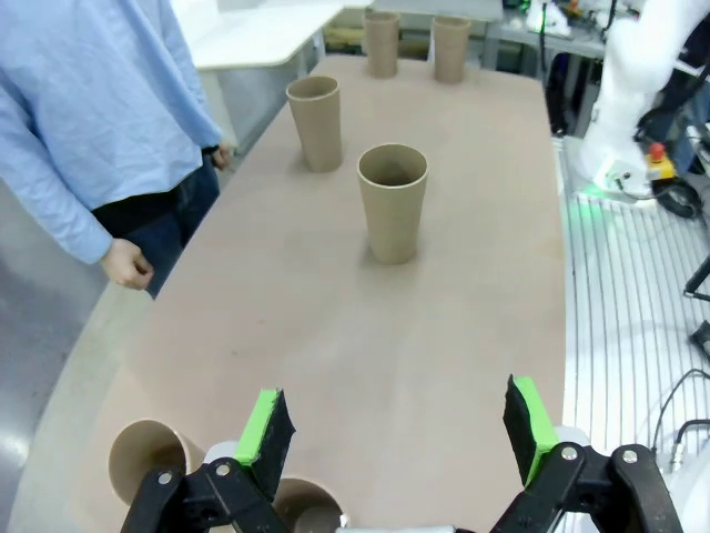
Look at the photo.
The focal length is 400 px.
What's the camera's distance to the spot at pixel (485, 178) in cm?

68.2 cm.

the spot at pixel (153, 446) vs the spot at pixel (178, 393), which is further away

The spot at pixel (178, 393).

how far away is the spot at pixel (602, 108) from the camera in this shot
I need it in cm.

73.0 cm.

How far is the spot at pixel (178, 393) to the spot at pixel (153, 446) in cm?

16.1 cm.

Depth of the spot at pixel (373, 381) from the viewer in cm?

48.1 cm.

Estimate the distance that separates the spot at pixel (602, 108) and the spot at pixel (373, 381). I need it in cm.

77.4 cm.

